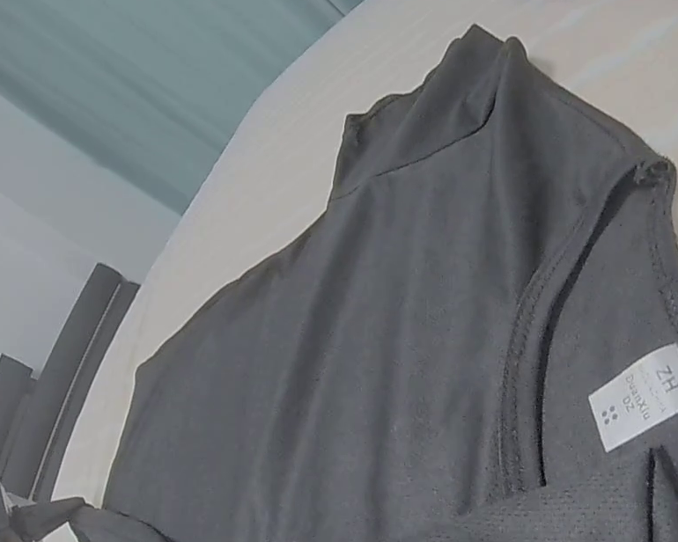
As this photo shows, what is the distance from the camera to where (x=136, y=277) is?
253.7 cm

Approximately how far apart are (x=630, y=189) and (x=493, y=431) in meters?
0.101

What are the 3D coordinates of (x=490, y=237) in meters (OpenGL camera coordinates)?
(0.062, 0.015, -0.184)

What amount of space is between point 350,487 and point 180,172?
2615mm

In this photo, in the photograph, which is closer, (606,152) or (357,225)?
(606,152)

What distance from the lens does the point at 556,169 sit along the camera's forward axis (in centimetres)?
17.8

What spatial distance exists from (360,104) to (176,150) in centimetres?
216.2

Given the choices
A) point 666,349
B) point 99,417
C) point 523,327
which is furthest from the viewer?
point 99,417

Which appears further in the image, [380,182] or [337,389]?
[380,182]

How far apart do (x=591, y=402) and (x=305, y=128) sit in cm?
59.7

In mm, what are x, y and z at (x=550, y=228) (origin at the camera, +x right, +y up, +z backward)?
(80, 18, -163)

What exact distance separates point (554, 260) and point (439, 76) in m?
0.183

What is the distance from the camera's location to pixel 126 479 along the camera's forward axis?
0.448 meters

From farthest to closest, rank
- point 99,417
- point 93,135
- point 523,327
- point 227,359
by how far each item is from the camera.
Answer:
point 93,135 > point 99,417 > point 227,359 > point 523,327

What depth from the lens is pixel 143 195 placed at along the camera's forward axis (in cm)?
273.2

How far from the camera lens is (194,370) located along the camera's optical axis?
412 mm

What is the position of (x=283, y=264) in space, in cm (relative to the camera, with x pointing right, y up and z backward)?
(-4.3, 0.5, -36.4)

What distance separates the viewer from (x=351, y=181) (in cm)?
33.9

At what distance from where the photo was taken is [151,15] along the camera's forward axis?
1820 millimetres

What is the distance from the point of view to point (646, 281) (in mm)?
120

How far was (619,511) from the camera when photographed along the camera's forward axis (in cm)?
7.9

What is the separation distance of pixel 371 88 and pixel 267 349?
339 millimetres

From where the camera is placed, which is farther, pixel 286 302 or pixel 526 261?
pixel 286 302
